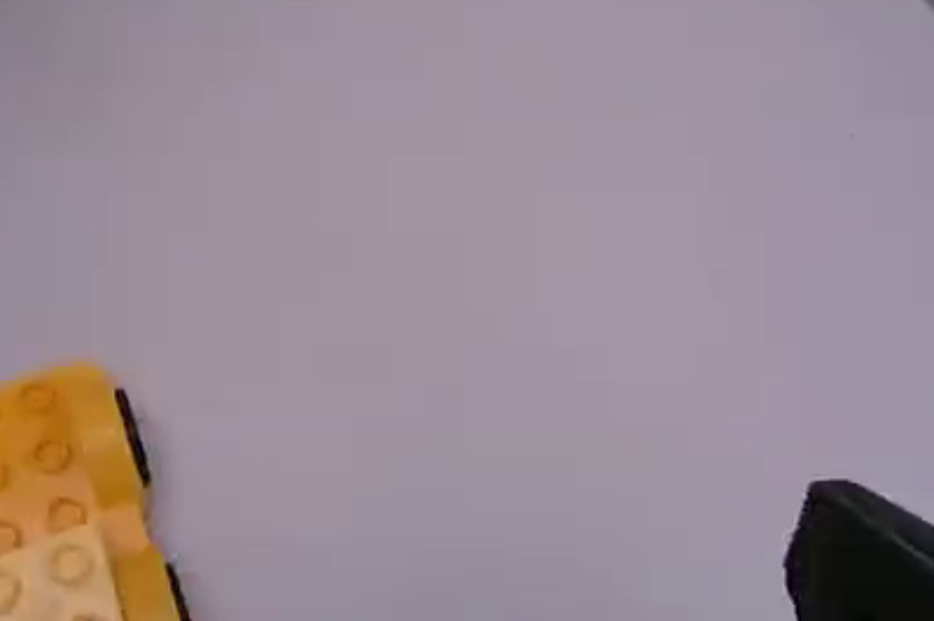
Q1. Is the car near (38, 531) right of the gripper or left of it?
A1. left

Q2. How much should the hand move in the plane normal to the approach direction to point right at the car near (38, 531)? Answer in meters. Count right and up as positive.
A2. [-0.077, -0.092]

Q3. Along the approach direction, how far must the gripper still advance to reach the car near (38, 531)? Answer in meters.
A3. 0.091

